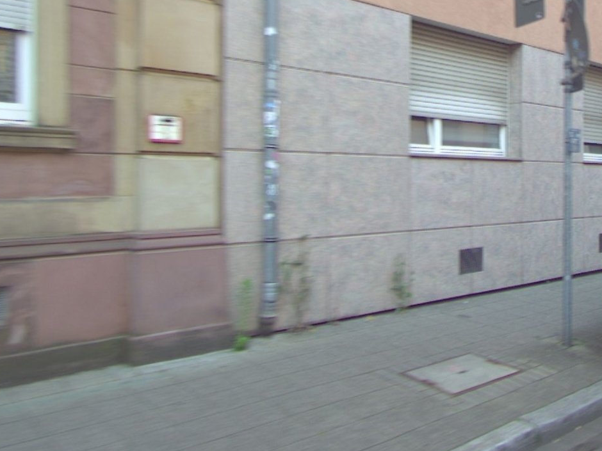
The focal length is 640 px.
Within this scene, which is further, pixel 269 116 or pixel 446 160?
pixel 446 160

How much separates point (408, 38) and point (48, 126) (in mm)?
3563

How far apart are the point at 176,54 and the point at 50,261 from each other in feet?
5.59

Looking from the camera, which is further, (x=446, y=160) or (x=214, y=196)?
(x=446, y=160)

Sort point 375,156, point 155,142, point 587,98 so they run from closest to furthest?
point 155,142, point 375,156, point 587,98

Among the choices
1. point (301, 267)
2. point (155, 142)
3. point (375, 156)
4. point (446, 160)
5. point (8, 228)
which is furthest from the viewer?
point (446, 160)

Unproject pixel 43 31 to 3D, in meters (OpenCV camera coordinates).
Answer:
(-1.74, -1.30, 4.64)

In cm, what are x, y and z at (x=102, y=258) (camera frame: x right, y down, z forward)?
(-138, 22, 484)

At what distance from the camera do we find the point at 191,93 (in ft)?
16.7

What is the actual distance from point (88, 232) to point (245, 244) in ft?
4.11

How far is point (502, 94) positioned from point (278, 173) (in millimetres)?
3644

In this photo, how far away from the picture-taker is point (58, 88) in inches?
185

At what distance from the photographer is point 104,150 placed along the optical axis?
16.1 feet

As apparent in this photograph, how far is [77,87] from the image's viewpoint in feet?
15.7

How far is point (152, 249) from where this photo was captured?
4946 millimetres

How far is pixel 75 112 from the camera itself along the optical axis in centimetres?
481

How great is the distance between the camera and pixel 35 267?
4608 millimetres

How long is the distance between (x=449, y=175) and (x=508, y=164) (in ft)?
3.58

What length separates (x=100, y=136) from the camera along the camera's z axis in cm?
489

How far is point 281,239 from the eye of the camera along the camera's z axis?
5.71 m

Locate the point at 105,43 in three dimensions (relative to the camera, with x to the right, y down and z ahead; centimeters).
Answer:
(-141, -129, 486)

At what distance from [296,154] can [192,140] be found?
39.6 inches

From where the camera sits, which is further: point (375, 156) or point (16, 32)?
point (375, 156)
